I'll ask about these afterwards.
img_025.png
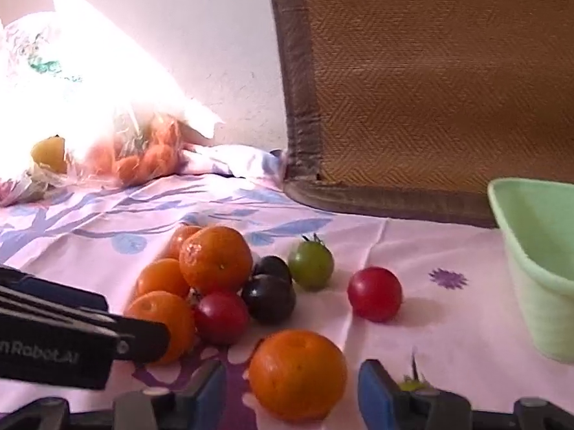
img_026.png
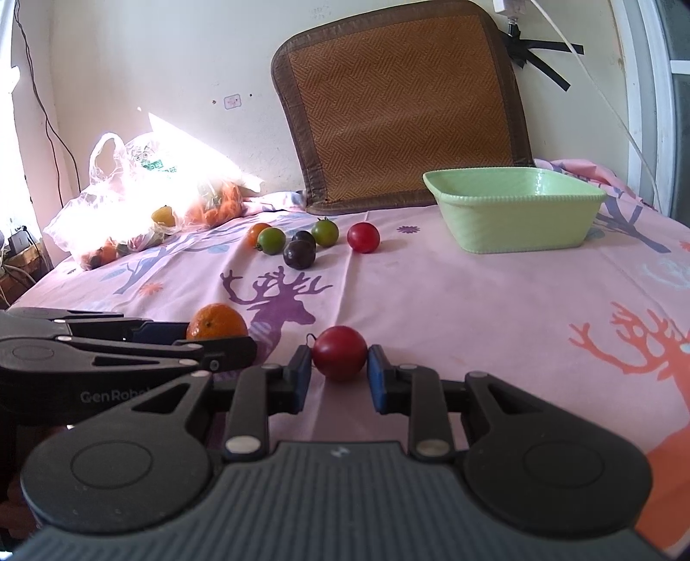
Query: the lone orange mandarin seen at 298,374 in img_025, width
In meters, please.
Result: 0.042 m
